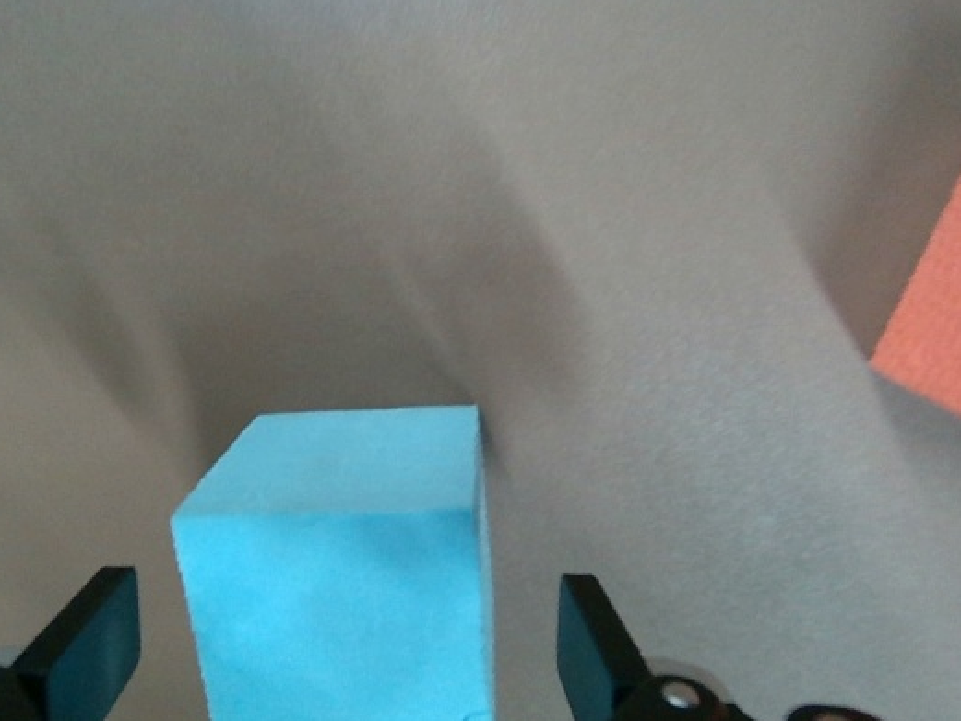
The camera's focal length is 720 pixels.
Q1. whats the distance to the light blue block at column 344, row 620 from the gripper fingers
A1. The gap is 2.2 cm.

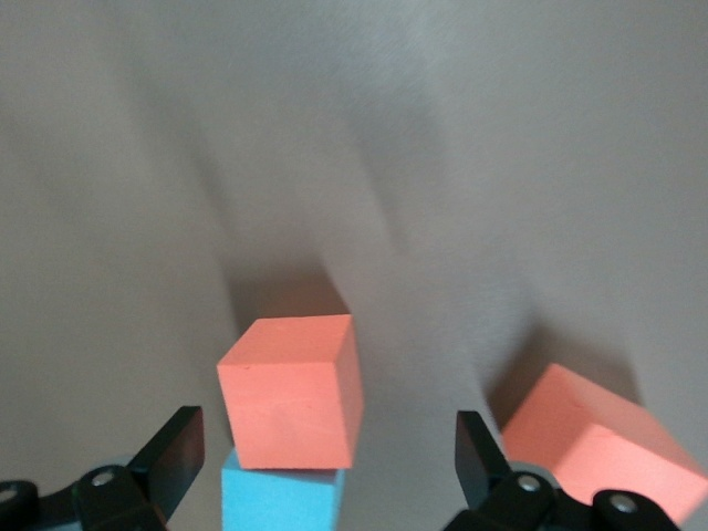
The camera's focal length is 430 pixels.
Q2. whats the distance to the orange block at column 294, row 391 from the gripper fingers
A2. The gap is 4.9 cm.

